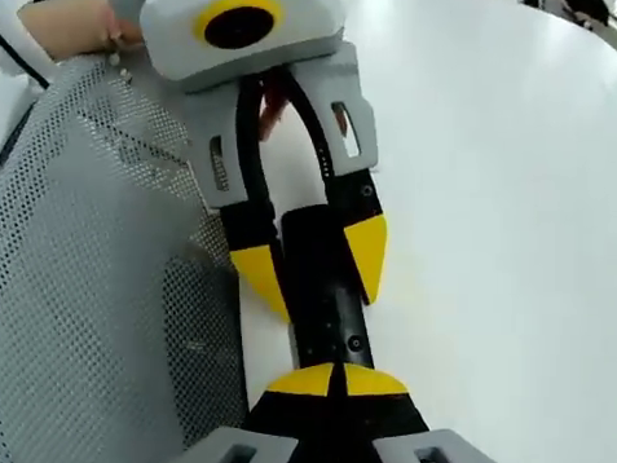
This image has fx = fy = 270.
What is the distance between the camera and point (430, 260)?
Options: 27 in | 13 in | 58 in | 6 in
6 in
How much is the distance from point (305, 158) to point (502, 267)?
Options: 6 in | 11 in
6 in
How far does the camera sit from point (335, 366)?
Options: 4 in | 2 in | 1 in | 8 in
4 in
What distance separates point (305, 158) from the camera?
Options: 5 in | 8 in
8 in
Is the camera more than 7.3 in away from point (502, 267)?
Options: Yes | No
No
